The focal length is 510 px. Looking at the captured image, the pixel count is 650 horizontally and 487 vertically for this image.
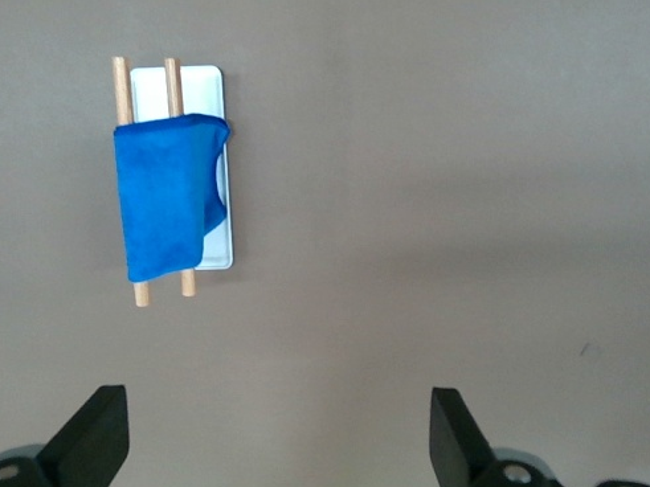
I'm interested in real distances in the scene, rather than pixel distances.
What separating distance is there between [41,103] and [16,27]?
90 mm

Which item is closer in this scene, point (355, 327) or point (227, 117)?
point (227, 117)

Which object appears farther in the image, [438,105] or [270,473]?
[270,473]

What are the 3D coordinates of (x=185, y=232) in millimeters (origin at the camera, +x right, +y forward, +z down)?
(-142, 520, -12)

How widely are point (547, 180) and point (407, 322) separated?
9.60 inches

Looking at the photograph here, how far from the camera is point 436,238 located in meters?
0.64

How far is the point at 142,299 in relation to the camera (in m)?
0.52

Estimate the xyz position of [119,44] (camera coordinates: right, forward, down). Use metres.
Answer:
(-0.238, 0.579, -0.231)

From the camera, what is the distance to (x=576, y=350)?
26.47 inches

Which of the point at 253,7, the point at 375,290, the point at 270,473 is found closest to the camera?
the point at 253,7

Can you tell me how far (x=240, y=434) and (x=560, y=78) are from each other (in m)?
0.60

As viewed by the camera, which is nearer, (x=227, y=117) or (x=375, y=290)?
(x=227, y=117)

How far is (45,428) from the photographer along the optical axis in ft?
2.23

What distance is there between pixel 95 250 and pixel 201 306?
149 millimetres

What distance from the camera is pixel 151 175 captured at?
1.599 feet

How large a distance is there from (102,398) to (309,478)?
63.0 cm

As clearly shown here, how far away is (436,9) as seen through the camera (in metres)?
0.58

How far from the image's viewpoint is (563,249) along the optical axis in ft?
2.11

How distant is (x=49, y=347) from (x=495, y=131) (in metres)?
0.62

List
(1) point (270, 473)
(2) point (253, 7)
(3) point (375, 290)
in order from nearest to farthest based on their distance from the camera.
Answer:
(2) point (253, 7), (3) point (375, 290), (1) point (270, 473)

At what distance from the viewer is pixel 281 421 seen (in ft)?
2.25

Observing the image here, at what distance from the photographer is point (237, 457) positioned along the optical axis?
27.40 inches

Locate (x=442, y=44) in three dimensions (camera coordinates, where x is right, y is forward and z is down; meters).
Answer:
(0.136, 0.587, -0.230)
